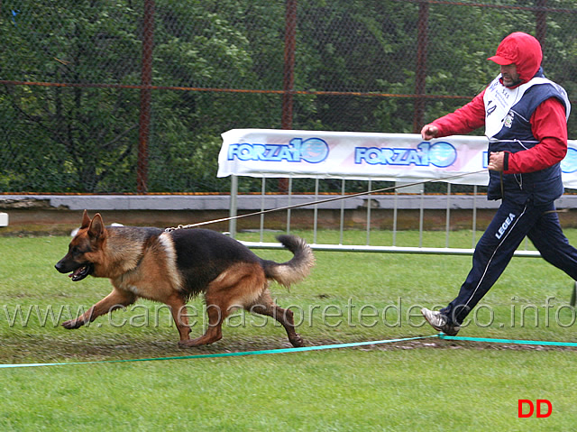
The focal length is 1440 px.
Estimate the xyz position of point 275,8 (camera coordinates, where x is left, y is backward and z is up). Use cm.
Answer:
(17, -1884, 272)

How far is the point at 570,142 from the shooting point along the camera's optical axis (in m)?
14.2

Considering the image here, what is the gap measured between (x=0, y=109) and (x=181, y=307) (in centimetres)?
884

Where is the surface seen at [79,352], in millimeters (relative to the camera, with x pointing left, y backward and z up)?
(1311, -9024, -855)

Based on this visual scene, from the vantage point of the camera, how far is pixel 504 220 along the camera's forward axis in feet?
31.6

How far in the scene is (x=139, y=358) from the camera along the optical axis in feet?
29.2

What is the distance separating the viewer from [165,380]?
7665mm

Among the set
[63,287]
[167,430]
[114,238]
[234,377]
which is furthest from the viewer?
[63,287]

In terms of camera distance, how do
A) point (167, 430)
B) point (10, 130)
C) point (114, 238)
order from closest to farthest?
point (167, 430)
point (114, 238)
point (10, 130)

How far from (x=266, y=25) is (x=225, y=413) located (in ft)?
41.7

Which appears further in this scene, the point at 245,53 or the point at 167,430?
the point at 245,53

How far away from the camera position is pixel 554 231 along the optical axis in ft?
31.9

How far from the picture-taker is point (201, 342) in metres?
9.33

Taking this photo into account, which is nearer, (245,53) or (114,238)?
(114,238)

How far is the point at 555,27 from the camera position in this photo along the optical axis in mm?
21014

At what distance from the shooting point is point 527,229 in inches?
381

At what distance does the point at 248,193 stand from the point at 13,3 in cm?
392

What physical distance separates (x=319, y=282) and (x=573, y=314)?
2783 millimetres

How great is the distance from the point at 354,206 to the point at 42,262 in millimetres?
6242

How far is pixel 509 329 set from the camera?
10896 mm

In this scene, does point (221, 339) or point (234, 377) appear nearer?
point (234, 377)

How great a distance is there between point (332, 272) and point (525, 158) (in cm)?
578

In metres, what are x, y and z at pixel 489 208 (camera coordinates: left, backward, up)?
(-2.87, -20.54, 0.10)
